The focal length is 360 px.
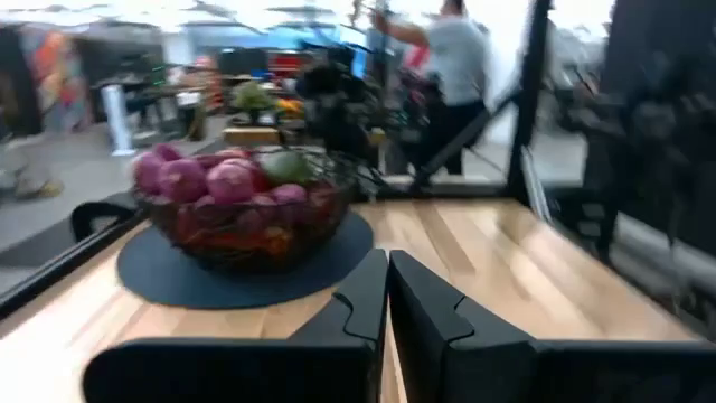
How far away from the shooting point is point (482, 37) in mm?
2310

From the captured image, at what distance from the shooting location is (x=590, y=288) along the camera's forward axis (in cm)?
45.3

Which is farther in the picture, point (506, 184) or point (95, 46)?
point (95, 46)

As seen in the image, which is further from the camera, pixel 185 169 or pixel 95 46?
pixel 95 46

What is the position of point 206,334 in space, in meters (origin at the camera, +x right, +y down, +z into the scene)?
(-0.153, 0.129, 0.358)

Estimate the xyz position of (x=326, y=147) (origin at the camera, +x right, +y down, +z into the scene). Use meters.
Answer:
(-0.060, -0.100, 0.633)

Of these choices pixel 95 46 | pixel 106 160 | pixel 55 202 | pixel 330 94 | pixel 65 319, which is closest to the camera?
pixel 65 319

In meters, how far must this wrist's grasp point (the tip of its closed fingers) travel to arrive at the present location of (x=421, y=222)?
0.549

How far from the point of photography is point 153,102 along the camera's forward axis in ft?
17.122

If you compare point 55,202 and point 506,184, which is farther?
point 55,202

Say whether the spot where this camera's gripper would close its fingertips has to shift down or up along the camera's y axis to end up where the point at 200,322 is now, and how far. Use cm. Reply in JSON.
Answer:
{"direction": "down", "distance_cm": 10.4}

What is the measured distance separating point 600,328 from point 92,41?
6.372 meters

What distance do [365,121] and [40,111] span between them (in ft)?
19.751

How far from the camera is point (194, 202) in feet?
1.343

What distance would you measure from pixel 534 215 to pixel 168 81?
18.923ft

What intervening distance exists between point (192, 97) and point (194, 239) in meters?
5.635

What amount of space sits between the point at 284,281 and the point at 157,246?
0.744ft

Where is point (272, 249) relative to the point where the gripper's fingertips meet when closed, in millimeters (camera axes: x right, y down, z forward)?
(-118, 35, 334)

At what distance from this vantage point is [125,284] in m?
0.437

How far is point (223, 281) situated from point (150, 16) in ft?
19.324

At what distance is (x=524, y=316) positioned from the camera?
1.298ft

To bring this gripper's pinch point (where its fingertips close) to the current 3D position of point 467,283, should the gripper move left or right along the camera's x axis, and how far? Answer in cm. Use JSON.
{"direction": "right", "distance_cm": 12.5}

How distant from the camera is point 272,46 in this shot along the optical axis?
5325 millimetres

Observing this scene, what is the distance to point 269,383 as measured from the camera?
0.035 metres

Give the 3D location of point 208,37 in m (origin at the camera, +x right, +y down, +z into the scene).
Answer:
(-2.174, -2.394, 5.153)

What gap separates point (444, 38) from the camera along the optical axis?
7.342 ft

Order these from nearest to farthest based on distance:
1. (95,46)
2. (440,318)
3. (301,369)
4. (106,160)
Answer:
(301,369) < (440,318) < (106,160) < (95,46)
